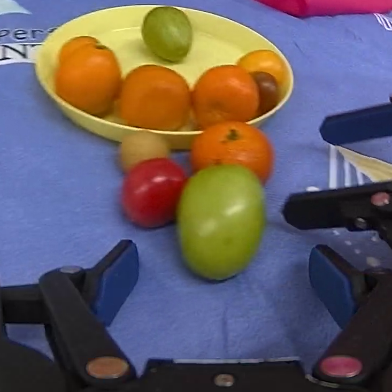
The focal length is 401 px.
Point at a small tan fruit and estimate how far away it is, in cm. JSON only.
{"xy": [143, 149], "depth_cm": 19.2}
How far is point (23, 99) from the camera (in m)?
0.231
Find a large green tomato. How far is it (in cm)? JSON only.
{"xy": [221, 222], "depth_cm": 14.9}
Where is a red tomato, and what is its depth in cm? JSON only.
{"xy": [153, 192], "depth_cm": 16.7}
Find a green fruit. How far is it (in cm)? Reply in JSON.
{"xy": [166, 33], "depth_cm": 28.9}
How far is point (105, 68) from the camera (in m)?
0.218
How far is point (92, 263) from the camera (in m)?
0.158
